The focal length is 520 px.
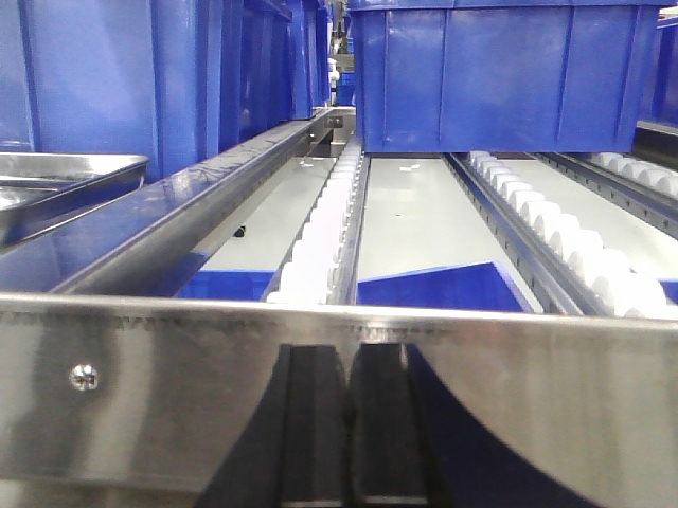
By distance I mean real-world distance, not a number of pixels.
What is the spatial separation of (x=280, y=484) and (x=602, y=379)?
118 mm

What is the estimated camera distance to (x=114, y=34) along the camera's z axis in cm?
41.1

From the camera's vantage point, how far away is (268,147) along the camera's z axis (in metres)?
0.506

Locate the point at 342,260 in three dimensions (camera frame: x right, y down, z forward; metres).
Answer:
(0.002, 0.013, 0.282)

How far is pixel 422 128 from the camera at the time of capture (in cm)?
65.8

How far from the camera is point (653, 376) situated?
153mm

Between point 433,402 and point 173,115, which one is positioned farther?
point 173,115

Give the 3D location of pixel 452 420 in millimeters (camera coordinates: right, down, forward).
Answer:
(18, 30, 85)

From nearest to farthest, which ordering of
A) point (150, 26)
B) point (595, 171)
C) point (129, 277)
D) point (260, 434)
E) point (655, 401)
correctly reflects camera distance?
1. point (260, 434)
2. point (655, 401)
3. point (129, 277)
4. point (150, 26)
5. point (595, 171)

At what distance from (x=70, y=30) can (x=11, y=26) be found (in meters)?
0.045

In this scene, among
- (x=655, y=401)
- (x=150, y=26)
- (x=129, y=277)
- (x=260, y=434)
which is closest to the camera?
(x=260, y=434)

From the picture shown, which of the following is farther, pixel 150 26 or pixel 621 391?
pixel 150 26

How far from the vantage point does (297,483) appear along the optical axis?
0.075 metres

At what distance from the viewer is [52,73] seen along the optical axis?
42.7 centimetres

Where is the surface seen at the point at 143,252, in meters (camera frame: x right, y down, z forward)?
(-0.090, 0.007, 0.243)

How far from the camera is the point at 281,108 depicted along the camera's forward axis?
31.79 inches

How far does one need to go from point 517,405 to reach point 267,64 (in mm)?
642

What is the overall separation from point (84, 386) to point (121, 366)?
0.043ft

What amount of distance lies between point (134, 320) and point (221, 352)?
1.12 inches

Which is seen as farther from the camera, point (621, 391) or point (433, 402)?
point (621, 391)

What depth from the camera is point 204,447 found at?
16.3 cm

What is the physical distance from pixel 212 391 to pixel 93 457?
0.140ft

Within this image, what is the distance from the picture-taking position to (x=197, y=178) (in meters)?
0.361
